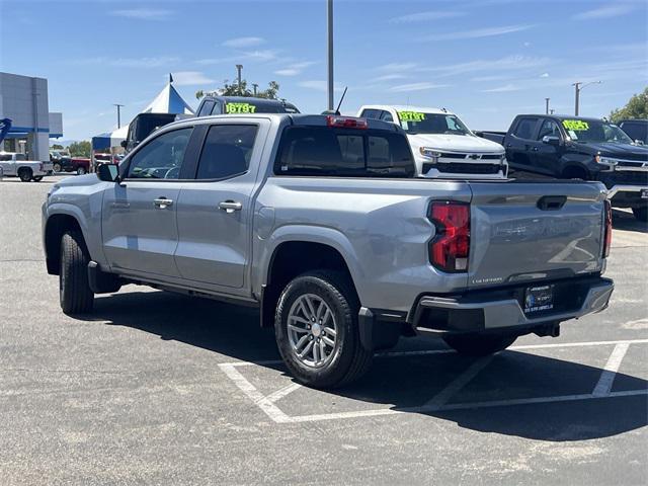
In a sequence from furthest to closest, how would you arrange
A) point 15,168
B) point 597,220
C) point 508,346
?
point 15,168 → point 508,346 → point 597,220

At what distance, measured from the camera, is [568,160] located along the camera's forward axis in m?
15.8

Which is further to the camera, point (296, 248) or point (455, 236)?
point (296, 248)

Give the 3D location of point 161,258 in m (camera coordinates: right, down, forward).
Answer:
(-1.43, 0.14, 6.62)

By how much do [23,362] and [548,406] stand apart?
13.2ft

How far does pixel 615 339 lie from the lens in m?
7.23

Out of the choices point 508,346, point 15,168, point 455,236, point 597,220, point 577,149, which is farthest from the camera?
point 15,168

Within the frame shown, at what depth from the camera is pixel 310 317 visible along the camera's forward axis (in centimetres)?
546

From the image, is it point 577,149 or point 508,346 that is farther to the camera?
point 577,149

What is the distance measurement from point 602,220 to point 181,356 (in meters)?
3.51

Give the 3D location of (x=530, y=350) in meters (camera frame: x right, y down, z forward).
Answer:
(1.87, 0.98, 6.80)

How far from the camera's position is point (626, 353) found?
670cm

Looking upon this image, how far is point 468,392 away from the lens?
5527 mm

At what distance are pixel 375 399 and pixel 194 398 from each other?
1253 millimetres

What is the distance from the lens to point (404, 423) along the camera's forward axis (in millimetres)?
4793

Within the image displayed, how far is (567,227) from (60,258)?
213 inches

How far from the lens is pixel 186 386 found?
5.44m

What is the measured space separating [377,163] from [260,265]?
1.54m

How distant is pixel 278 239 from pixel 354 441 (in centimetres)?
168

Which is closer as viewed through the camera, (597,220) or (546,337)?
(597,220)

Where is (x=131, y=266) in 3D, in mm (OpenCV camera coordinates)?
(-1803, 222, 7012)

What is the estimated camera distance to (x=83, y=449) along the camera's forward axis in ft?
13.9

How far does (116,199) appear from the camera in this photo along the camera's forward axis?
7105mm
